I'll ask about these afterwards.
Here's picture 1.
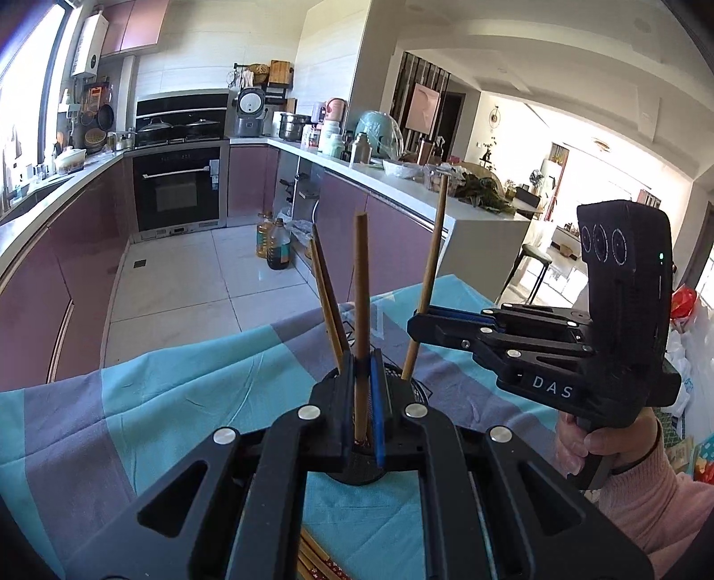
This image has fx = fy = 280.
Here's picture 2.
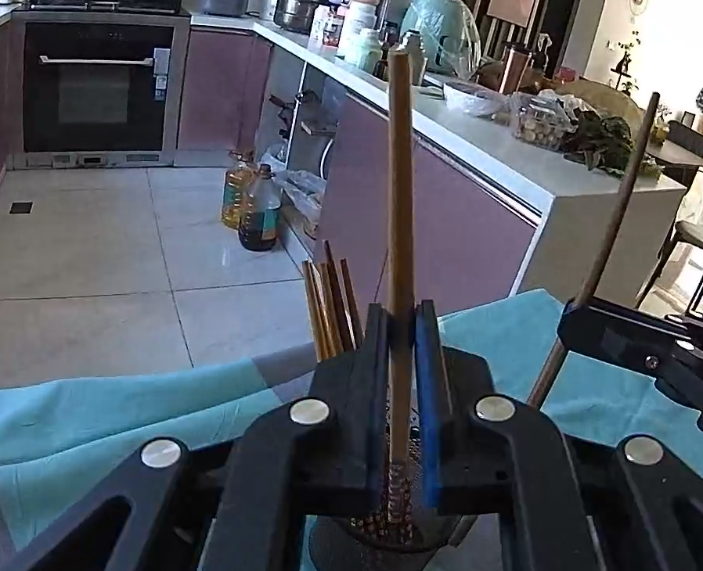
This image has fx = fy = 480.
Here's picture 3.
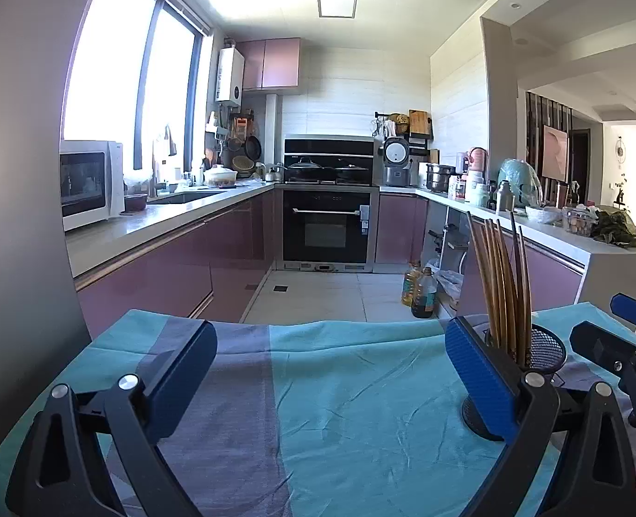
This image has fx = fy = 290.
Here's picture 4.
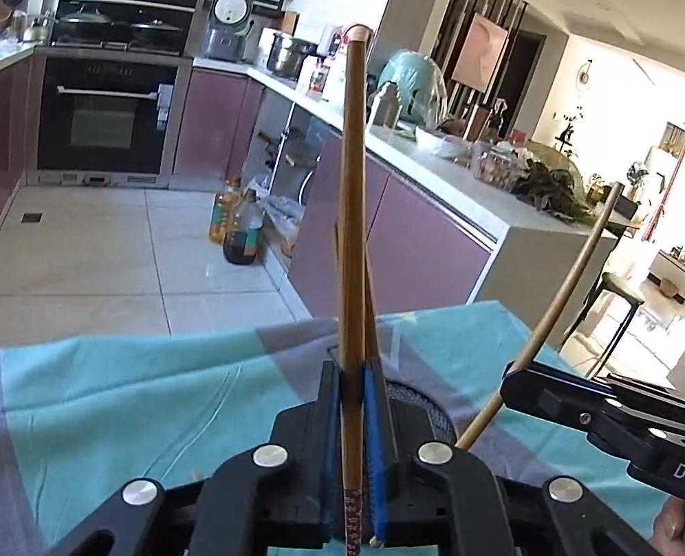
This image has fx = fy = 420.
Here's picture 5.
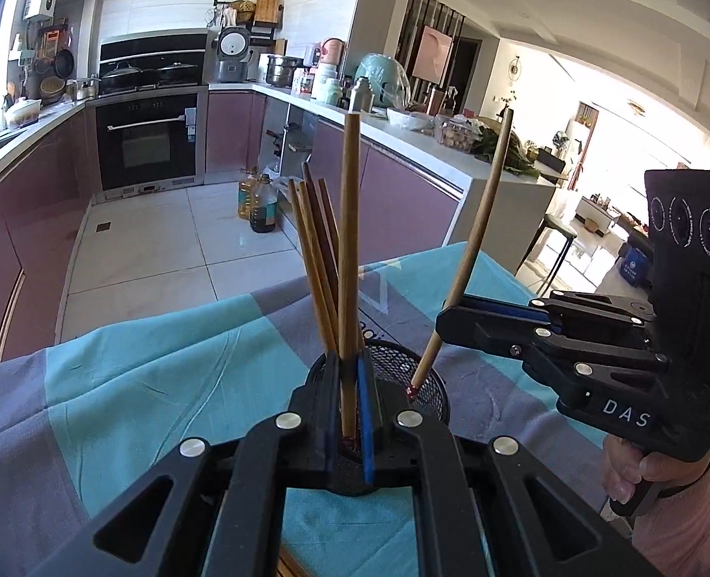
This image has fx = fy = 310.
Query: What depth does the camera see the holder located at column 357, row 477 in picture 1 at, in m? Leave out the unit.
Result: 0.2
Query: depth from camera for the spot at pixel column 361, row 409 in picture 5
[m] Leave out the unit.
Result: 0.1
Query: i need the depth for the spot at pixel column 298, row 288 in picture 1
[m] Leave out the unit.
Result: 1.7
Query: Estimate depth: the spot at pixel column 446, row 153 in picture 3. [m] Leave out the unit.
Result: 2.3
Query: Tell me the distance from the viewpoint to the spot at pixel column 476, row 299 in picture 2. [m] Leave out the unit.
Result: 0.9
